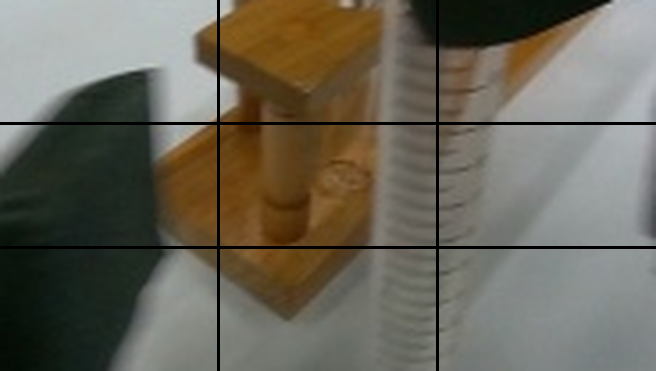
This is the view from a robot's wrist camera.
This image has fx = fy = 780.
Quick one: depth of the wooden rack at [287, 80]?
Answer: 6.9 inches
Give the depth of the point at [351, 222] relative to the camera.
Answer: 9.5 inches
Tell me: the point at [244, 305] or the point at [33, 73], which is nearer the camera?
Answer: the point at [244, 305]
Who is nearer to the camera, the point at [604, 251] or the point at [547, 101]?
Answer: the point at [604, 251]
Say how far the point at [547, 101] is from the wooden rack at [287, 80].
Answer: 6.7 inches
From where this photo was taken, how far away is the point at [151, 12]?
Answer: 13.4 inches
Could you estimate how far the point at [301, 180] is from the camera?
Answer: 8.6 inches
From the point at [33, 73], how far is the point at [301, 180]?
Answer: 5.7 inches
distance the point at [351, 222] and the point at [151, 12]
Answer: 6.2 inches
